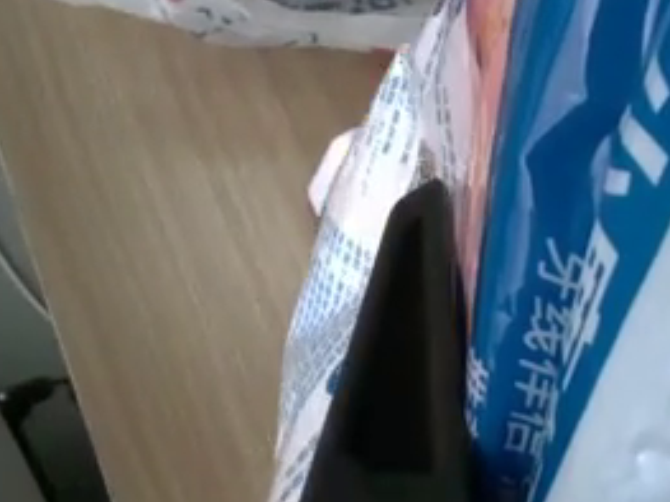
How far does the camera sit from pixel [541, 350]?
approx. 64 millimetres
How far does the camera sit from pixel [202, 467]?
approx. 361 millimetres
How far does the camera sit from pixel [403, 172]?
approx. 120 millimetres
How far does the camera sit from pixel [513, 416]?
approx. 69 millimetres
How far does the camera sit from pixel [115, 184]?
approx. 407 millimetres
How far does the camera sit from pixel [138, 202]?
approx. 405 millimetres
